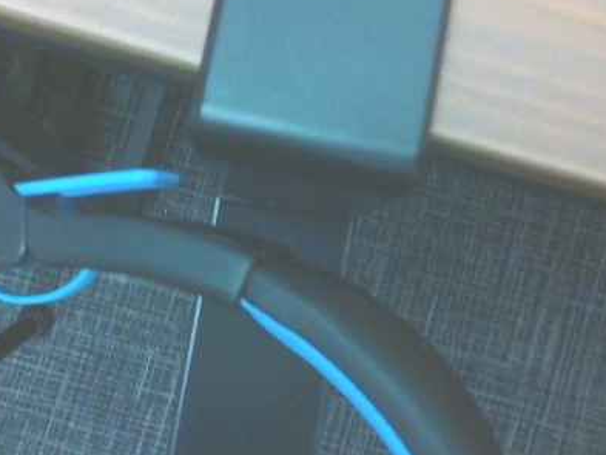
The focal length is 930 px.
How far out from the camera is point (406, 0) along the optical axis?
0.536 feet

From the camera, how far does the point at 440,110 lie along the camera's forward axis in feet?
0.549

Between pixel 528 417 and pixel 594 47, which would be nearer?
pixel 594 47

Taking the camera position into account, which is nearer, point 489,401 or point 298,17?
point 298,17

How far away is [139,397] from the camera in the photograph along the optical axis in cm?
93.4

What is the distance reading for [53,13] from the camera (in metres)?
0.167

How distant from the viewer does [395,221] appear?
37.60 inches

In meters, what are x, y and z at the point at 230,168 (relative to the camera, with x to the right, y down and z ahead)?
(-0.014, -0.011, 0.176)

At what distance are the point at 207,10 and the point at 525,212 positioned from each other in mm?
826

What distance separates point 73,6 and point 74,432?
0.821 metres

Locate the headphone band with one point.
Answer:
(370, 361)

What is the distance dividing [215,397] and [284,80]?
0.119 m

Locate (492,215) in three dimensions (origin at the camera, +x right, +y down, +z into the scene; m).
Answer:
(0.193, -0.013, 0.957)

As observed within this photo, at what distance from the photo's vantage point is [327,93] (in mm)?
159

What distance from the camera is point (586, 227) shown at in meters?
0.958

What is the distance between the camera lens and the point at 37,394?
3.053 feet

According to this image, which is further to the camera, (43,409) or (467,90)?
(43,409)

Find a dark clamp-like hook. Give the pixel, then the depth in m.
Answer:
(324,6), 0.162 m
